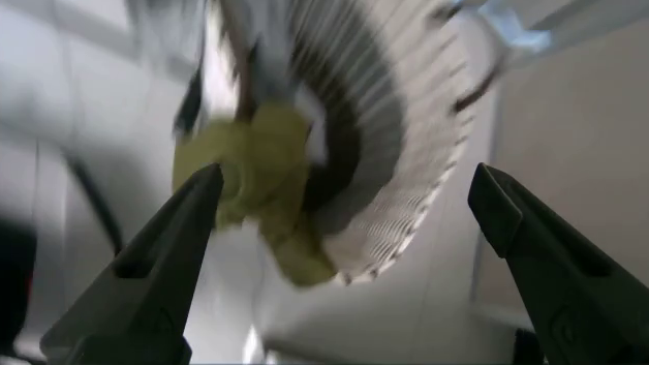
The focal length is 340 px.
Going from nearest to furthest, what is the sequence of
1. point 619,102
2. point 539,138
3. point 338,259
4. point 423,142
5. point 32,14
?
point 338,259 → point 423,142 → point 32,14 → point 619,102 → point 539,138

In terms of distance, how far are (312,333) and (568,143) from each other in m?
0.816

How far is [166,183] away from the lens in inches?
27.87

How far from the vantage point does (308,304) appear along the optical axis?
791 mm

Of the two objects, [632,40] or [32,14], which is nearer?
[32,14]

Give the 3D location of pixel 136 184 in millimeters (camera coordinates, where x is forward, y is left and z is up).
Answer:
(689, 390, -4)

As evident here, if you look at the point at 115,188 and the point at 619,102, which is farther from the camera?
the point at 619,102

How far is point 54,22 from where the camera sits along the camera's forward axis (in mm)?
666

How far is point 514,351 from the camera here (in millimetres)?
1004

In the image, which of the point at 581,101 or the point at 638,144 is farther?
the point at 581,101

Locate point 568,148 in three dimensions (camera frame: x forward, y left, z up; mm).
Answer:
(865, -638, 89)

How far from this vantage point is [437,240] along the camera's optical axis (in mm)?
938

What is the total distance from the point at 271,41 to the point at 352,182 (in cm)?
37.8

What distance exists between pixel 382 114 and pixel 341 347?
1.856 ft

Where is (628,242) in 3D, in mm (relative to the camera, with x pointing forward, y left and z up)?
(693, -639, -126)

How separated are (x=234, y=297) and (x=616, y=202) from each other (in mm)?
875

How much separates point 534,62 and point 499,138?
10.24 inches

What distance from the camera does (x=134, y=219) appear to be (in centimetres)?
68.1

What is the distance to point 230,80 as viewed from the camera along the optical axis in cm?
31.2

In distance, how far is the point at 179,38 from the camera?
339 millimetres

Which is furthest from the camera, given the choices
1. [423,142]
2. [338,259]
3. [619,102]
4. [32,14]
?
[619,102]

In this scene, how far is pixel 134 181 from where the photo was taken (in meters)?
0.688

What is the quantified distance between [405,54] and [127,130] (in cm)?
57.4
